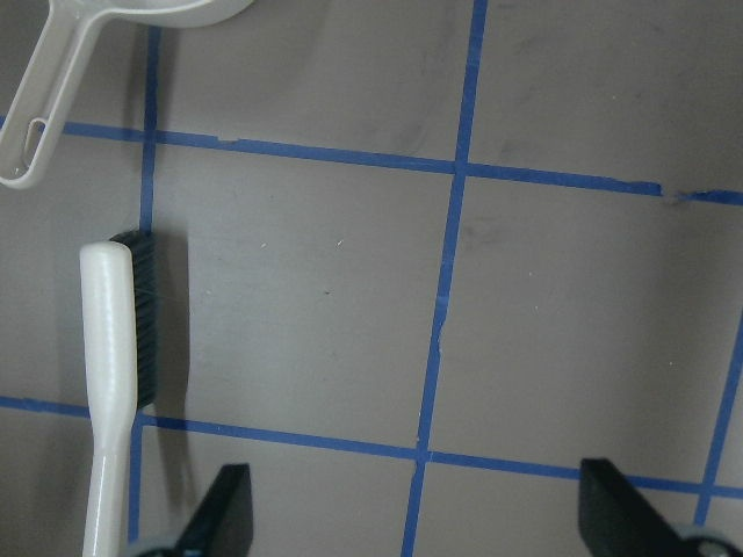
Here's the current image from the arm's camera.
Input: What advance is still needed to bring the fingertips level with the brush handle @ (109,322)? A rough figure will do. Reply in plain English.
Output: 23 centimetres ahead.
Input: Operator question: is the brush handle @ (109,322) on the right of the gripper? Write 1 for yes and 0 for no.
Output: 0
